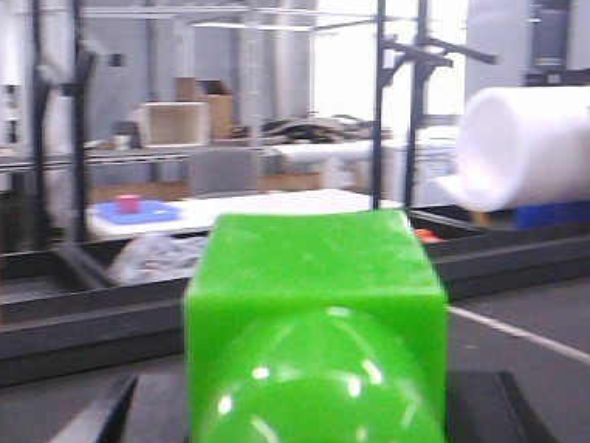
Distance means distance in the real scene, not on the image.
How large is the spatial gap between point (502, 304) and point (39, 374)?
0.786 metres

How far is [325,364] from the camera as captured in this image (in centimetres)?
9.0

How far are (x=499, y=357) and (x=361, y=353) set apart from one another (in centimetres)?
107.8

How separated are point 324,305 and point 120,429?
3.5 cm

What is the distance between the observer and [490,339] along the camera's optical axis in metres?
1.190

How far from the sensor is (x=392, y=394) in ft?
0.293

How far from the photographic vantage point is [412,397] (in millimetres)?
91

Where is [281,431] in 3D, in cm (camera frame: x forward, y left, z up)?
(8.5, 0.2, -2.3)

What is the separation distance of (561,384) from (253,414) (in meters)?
1.029

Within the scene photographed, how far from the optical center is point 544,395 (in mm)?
1011

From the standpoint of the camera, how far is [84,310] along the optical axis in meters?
1.274

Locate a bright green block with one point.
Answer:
(315, 318)

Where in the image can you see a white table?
[228,205]

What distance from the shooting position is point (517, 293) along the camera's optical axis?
4.682 ft

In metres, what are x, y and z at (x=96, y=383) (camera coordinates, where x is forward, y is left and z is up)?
(1.066, 0.272, -0.222)

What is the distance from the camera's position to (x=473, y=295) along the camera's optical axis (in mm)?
1427
